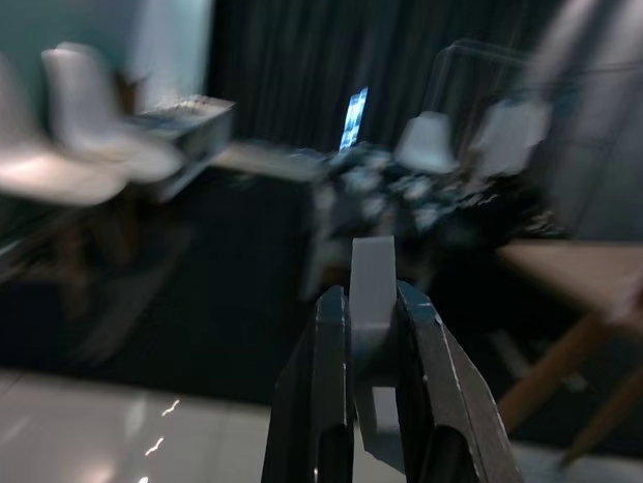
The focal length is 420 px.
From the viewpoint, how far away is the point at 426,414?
0.224 ft

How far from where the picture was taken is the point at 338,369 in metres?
0.074

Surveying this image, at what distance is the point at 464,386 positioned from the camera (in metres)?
0.072

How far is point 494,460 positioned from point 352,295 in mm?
48

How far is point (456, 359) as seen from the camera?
0.252 ft

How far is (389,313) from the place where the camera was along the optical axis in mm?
95

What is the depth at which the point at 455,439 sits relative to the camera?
0.065 meters

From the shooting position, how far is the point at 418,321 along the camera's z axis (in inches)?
3.34

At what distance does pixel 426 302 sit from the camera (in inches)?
3.68

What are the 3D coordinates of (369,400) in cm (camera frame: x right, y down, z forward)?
(1.1, 3.7, 9.8)

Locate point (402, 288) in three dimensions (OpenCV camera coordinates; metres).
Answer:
(0.019, 0.011, 0.100)

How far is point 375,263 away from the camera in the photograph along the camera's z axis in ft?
0.365

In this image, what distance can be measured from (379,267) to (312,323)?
0.029 meters

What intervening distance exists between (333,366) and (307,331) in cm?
1.5

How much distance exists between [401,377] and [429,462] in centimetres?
2.4

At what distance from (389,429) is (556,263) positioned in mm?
894

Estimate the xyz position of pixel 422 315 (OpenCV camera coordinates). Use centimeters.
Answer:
(2.1, 1.5, 8.7)
